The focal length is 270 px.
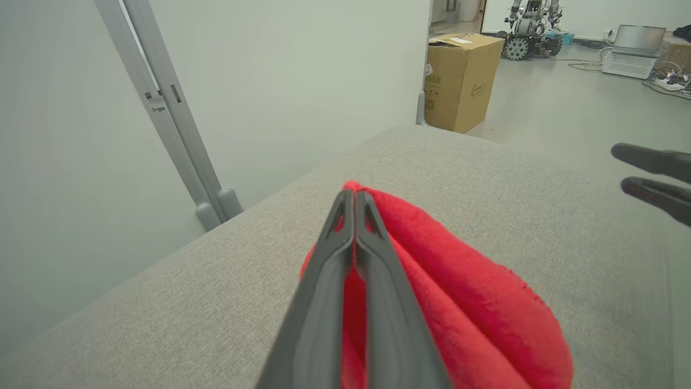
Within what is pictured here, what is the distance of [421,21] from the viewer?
3.204 feet

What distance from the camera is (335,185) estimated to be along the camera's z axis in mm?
406

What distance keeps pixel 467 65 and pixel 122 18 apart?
3.498ft

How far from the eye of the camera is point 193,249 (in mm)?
335

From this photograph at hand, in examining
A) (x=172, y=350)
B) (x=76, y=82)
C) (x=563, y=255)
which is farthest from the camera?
(x=76, y=82)

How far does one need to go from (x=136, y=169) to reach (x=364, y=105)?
0.67m

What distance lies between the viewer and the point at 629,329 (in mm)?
219

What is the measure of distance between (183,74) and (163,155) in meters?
0.16

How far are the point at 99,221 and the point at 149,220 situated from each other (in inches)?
3.19

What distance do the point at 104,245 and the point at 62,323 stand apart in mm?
264

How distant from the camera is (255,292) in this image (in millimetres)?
258

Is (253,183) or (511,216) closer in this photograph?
(511,216)

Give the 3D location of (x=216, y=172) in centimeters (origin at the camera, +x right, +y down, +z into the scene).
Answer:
(-29.1, -3.1, 60.2)

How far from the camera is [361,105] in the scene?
895mm

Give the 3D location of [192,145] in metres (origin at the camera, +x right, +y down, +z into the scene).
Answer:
(-0.314, -0.084, 0.542)

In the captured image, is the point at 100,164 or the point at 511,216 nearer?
the point at 511,216

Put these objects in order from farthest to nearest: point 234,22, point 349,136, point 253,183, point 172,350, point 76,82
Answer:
point 349,136, point 253,183, point 234,22, point 76,82, point 172,350

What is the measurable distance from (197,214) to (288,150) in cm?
27.8

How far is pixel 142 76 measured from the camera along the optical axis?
0.44m

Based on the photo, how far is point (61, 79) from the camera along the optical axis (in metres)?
0.36

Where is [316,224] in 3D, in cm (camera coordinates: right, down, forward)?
(-3.4, 4.9, 33.3)

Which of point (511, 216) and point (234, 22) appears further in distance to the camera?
point (234, 22)

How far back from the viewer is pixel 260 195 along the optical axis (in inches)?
28.12
